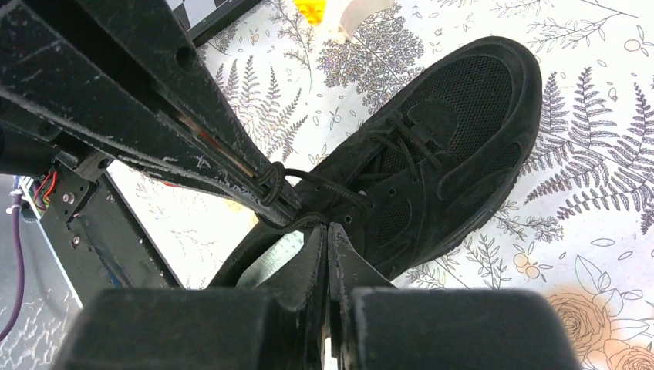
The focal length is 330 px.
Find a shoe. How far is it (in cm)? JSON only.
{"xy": [412, 183], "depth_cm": 19.3}
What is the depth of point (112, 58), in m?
0.103
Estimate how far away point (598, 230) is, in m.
0.217
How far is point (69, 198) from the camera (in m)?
0.415
